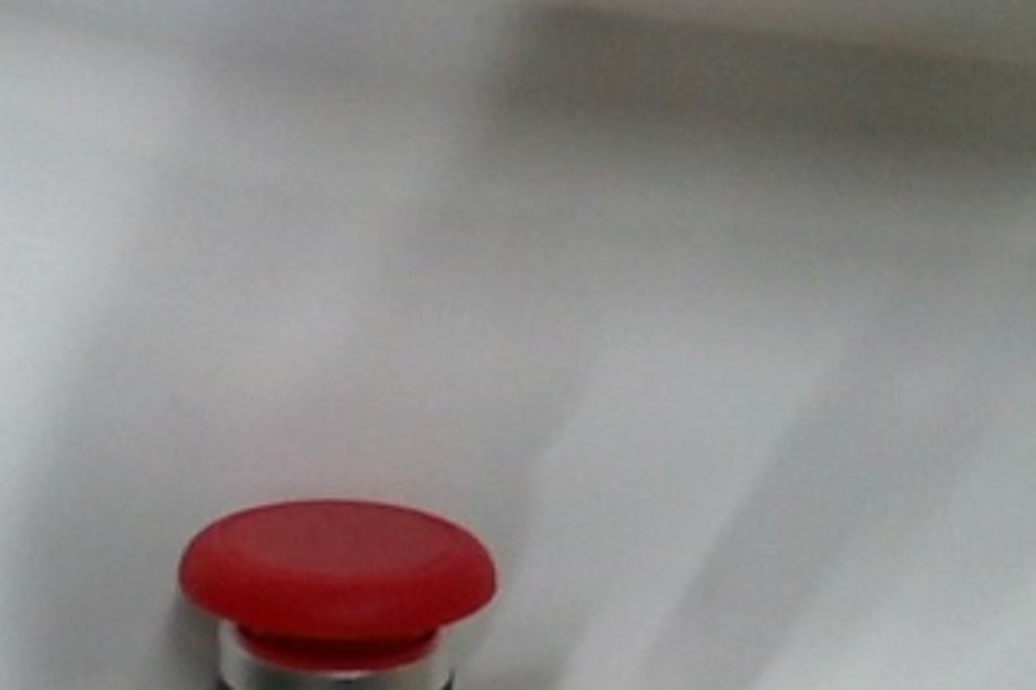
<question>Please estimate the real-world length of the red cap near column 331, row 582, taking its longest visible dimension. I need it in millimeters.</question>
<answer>roughly 38 millimeters</answer>
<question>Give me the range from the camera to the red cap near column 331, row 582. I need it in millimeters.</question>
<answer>roughly 149 millimeters</answer>
